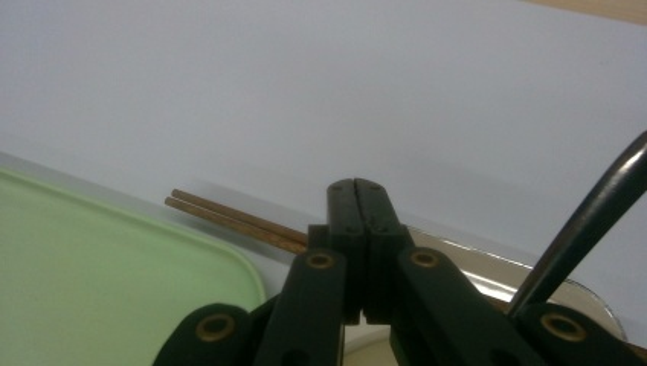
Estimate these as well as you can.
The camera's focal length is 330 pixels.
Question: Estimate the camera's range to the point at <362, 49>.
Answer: around 22.5 cm

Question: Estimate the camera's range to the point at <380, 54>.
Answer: around 22.3 cm

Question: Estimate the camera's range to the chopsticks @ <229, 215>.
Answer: around 18.9 cm

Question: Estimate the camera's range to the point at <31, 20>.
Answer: around 25.4 cm

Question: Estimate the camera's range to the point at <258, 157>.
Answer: around 20.3 cm

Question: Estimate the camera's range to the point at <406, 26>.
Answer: around 22.9 cm

